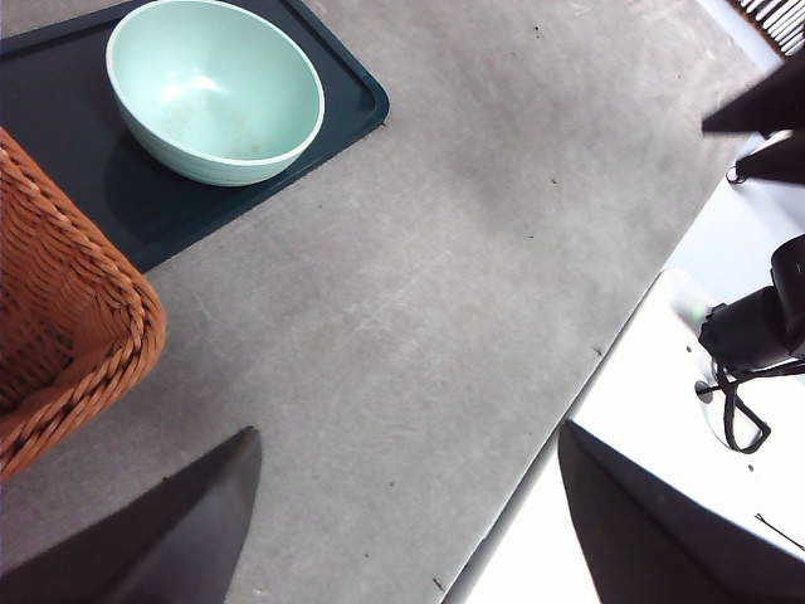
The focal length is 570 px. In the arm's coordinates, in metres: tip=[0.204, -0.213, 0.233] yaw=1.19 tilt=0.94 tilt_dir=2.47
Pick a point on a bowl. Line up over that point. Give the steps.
Bowl: at (214, 87)
Going straight down, the gripper lands at: (263, 556)
Gap right in the picture ~ -0.072 m
Gap up in the picture ~ 0.288 m
Picture right, in the arm's axes = (cos(yaw), sin(yaw)) = (cos(1.19), sin(1.19)) = (0.372, 0.928)
Picture up, in the arm's axes = (-sin(yaw), cos(yaw)) = (-0.928, 0.372)
Move = gap right * picture right + gap up * picture up = -0.072 * (0.372, 0.928) + 0.288 * (-0.928, 0.372) = (-0.294, 0.040) m
Goal = tip + move = (0.204, -0.213) + (-0.294, 0.040) = (-0.090, -0.173) m
Distance to move = sqrt((-0.294)**2 + 0.040**2) = 0.297 m
Lined up already (within 0.02 m)? 0.297 >= 0.02, so no
